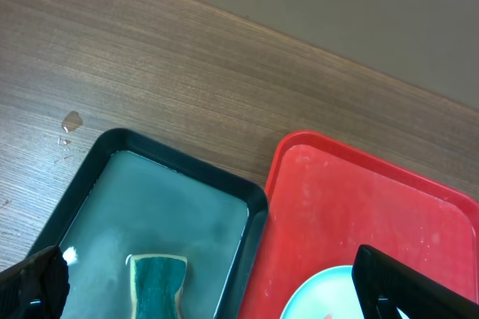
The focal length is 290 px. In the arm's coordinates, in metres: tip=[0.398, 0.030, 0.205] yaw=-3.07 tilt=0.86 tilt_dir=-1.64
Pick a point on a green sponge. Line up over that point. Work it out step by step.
Green sponge: pixel (158, 269)
Spot straight below the gripper: (173, 272)
Gap right in the picture ≈ -0.015 m
Gap up in the picture ≈ 0.003 m
Picture right, in the arm's axes = (cos(yaw), sin(yaw)) = (cos(-3.07), sin(-3.07)) = (-0.997, -0.072)
Picture up, in the arm's axes = (-sin(yaw), cos(yaw)) = (0.072, -0.997)
Move = gap right × picture right + gap up × picture up = -0.015 × (-0.997, -0.072) + 0.003 × (0.072, -0.997) = (0.015, -0.002) m
Goal = tip + move = (0.398, 0.030) + (0.015, -0.002) = (0.413, 0.028) m
Distance to move = √(0.015² + (-0.002)²) = 0.015 m
Lined up to begin with (within 0.02 m)? 0.015 < 0.02, so yes
